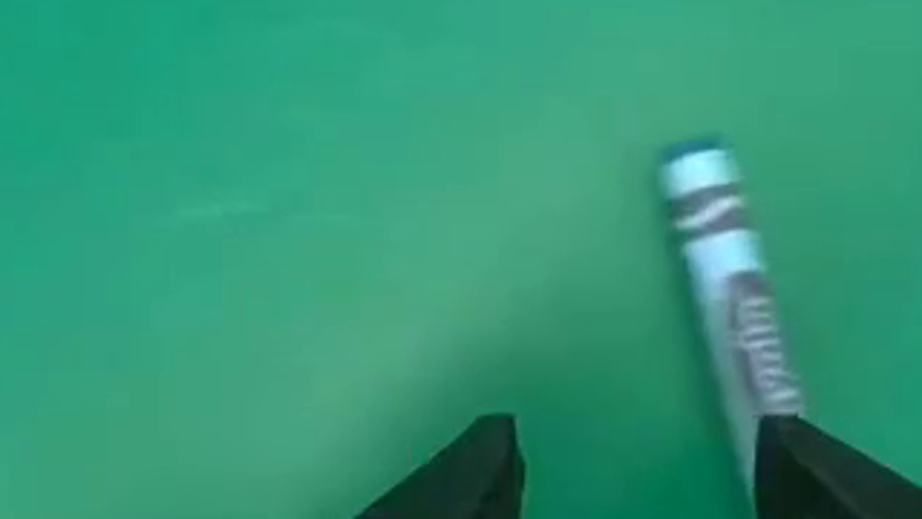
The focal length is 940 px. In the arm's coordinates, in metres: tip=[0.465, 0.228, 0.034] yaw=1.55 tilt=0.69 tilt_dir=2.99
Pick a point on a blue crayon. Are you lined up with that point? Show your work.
Blue crayon: at (733, 312)
Spot straight below the gripper: (613, 484)
Error right in the picture: about 0.016 m
Error up in the picture: about 0.022 m
Picture right, in the arm's axes = (cos(yaw), sin(yaw)) = (cos(1.55), sin(1.55)) = (0.021, 1.000)
Picture up, in the arm's axes = (-sin(yaw), cos(yaw)) = (-1.000, 0.021)
Move = error right * picture right + error up * picture up = 0.016 * (0.021, 1.000) + 0.022 * (-1.000, 0.021) = (-0.022, 0.016) m
Goal = tip + move = (0.465, 0.228) + (-0.022, 0.016) = (0.443, 0.244) m
Distance to move = sqrt((-0.022)^2 + 0.016^2) = 0.027 m
Lined up (within 0.02 m)? 0.027 >= 0.02, so no
